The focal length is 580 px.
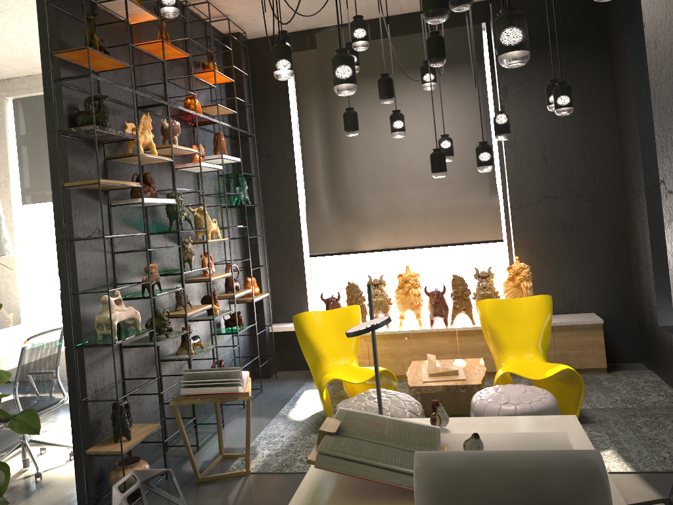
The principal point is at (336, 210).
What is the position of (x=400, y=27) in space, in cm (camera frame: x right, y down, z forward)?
(72, -205, 653)

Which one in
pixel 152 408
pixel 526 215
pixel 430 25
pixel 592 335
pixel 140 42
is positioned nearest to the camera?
pixel 152 408

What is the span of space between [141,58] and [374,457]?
13.1 feet

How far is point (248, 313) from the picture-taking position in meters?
6.55

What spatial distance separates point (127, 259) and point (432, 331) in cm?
305

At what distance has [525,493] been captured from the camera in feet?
4.91

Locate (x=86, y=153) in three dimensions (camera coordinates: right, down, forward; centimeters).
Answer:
(-170, -39, 395)

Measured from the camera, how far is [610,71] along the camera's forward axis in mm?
5874

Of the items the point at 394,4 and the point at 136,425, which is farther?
the point at 394,4

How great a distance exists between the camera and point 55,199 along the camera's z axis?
3699 millimetres

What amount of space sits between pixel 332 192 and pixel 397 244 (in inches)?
37.9

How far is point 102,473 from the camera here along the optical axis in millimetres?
3799

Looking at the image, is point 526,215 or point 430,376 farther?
point 526,215

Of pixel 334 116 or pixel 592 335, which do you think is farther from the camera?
pixel 334 116

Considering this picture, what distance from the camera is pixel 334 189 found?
6672mm

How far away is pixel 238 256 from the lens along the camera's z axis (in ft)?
21.1

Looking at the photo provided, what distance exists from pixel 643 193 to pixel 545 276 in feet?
4.21

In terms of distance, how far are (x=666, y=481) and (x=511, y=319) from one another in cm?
182

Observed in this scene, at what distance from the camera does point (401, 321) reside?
594cm

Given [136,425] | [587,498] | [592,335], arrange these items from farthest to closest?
1. [592,335]
2. [136,425]
3. [587,498]

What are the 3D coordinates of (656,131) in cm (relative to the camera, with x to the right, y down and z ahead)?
(83, -20, 151)

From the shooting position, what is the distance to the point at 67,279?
3.74 metres

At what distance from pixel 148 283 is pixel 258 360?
7.37 ft
